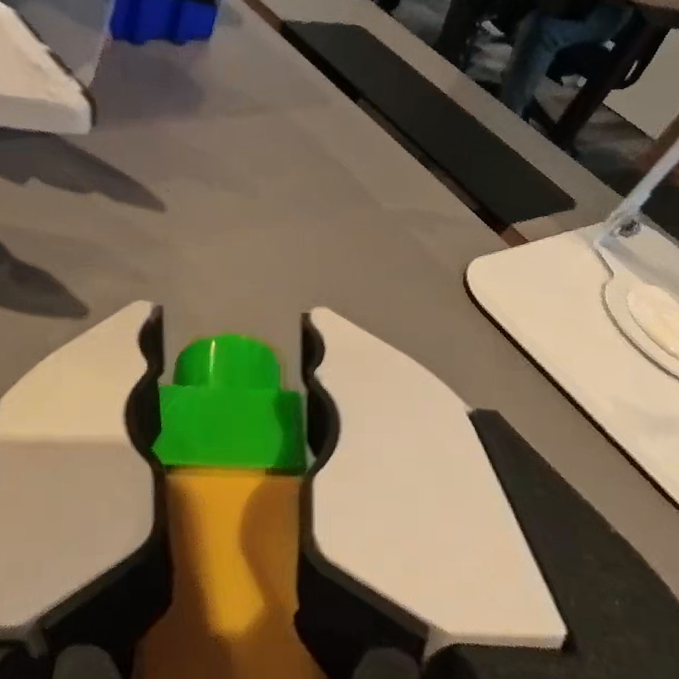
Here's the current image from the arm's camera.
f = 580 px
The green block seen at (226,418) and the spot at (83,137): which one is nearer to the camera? The green block seen at (226,418)
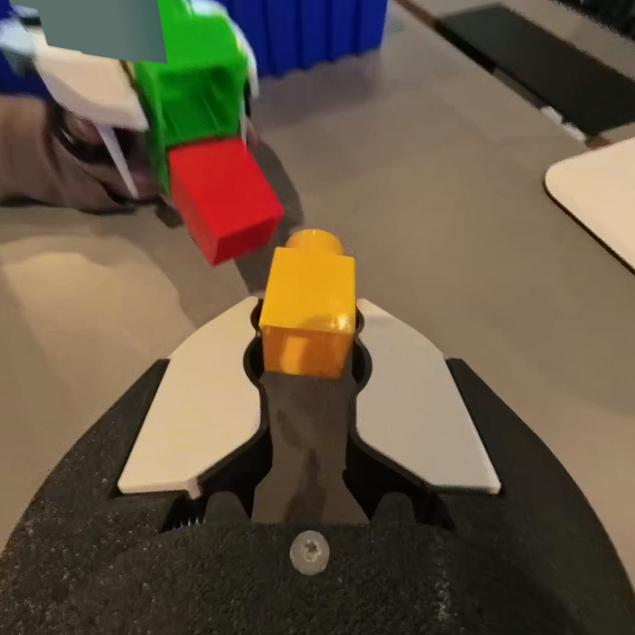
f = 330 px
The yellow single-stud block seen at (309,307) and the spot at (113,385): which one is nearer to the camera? The yellow single-stud block seen at (309,307)
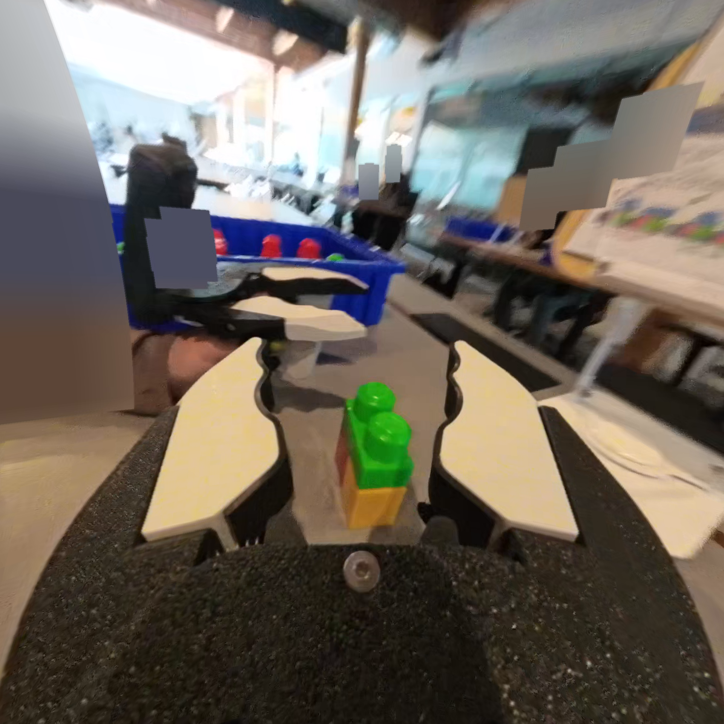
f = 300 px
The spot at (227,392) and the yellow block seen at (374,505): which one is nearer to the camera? The spot at (227,392)
